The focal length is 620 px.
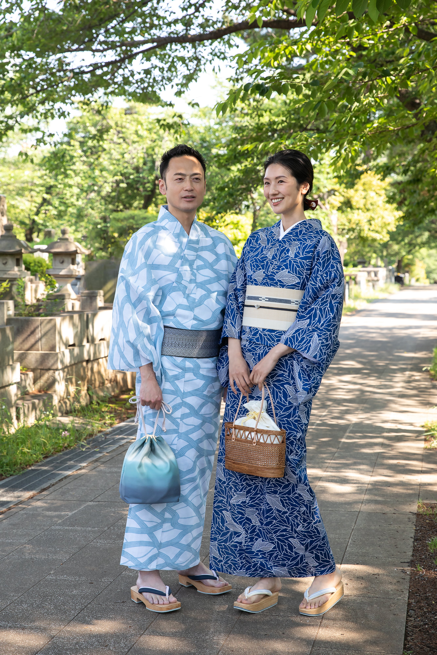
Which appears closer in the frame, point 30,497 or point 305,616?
point 305,616

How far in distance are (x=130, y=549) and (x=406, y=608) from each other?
4.11 feet

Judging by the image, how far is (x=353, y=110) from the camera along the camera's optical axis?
5.46 metres

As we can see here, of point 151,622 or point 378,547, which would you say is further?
point 378,547

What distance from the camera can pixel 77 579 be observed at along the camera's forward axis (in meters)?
2.98

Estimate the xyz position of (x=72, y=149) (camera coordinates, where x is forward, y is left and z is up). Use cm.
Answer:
(1481, 352, 429)

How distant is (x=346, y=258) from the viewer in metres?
34.6

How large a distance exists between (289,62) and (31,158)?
452 cm

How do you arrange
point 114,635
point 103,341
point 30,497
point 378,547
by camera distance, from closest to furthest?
point 114,635, point 378,547, point 30,497, point 103,341

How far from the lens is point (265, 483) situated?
2.71 metres

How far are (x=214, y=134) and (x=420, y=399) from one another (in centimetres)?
1405

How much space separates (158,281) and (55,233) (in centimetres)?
2681

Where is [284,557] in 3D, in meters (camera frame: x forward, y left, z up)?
(2.73, -0.29, -1.02)

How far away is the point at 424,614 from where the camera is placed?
268 cm

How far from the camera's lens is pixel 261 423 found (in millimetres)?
2639

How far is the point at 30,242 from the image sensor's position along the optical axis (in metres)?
30.7

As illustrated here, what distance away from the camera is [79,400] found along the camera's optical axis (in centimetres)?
641

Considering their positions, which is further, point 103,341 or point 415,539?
point 103,341

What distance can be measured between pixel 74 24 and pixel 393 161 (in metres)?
5.79

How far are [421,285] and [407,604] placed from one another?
50.4m

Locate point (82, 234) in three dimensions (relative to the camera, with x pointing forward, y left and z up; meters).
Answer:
(26.48, 5.84, 4.01)

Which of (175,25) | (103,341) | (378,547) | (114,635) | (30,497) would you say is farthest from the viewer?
(175,25)

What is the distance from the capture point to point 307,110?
16.0ft
